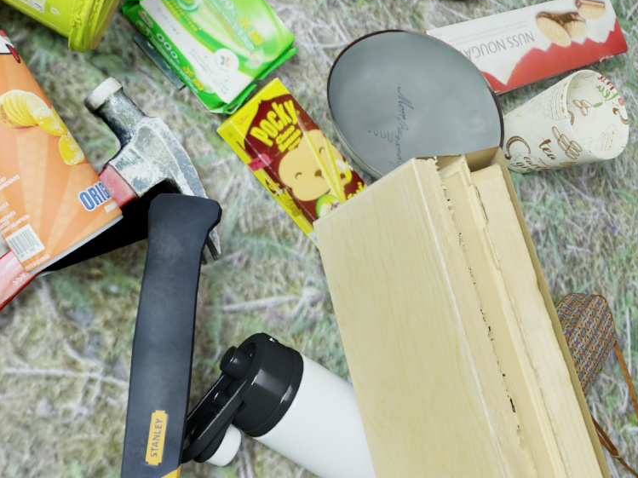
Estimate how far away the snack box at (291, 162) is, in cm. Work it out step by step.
Edge pixels: (245, 104), (334, 208)
Real size ≈ 10.7 cm
Size in the image = √((334 - 245)² + (208 - 104)²) = 137 px
Focal length ≈ 780 px
Distance from the camera = focal length × real size / size in the image = 780 × 10.7 / 137 = 60.9 cm
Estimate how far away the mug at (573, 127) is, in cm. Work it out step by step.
Edge pixels: (503, 121), (629, 122)
Real size ≈ 11.6 cm
Size in the image = √((629 - 503)² + (122 - 121)²) = 126 px
Distance from the camera = focal length × real size / size in the image = 780 × 11.6 / 126 = 71.8 cm
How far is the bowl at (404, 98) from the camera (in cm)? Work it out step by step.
Edge pixels: (331, 119), (483, 75)
Real size ≈ 12.9 cm
Size in the image = √((483 - 331)² + (119 - 75)²) = 158 px
Distance from the camera = focal length × real size / size in the image = 780 × 12.9 / 158 = 63.7 cm
